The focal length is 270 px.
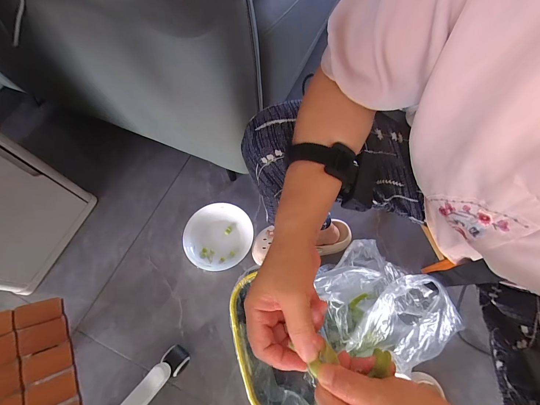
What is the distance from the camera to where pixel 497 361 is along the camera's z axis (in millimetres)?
333

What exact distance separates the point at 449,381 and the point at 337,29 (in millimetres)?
714

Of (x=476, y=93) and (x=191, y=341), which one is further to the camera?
(x=191, y=341)

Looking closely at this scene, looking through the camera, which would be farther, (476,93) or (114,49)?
(114,49)

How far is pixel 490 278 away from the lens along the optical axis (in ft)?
1.123

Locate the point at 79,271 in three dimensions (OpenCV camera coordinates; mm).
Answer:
(-517, 186, 746)

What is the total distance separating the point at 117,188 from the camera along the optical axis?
0.872 m

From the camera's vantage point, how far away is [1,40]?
1.971ft

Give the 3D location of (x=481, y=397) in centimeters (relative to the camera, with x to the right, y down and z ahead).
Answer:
(43.3, 40.0, 56.4)

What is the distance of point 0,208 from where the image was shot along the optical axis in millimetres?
918

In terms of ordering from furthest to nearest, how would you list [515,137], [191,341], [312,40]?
[312,40] > [191,341] > [515,137]

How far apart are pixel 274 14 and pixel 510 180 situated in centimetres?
47.1

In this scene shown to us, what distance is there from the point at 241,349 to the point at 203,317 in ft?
0.675

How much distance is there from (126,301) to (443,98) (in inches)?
30.00

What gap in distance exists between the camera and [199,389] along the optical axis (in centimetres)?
60.4

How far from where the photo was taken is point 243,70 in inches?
18.99

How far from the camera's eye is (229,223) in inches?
29.58

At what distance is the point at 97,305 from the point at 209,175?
17.71 inches

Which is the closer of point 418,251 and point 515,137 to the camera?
point 515,137

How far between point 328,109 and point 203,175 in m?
0.616

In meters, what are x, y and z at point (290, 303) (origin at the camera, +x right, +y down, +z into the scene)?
(0.016, 0.082, 0.221)

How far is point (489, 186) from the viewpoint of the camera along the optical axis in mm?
238

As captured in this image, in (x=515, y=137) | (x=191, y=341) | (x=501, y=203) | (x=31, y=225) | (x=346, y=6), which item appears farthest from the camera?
(x=31, y=225)
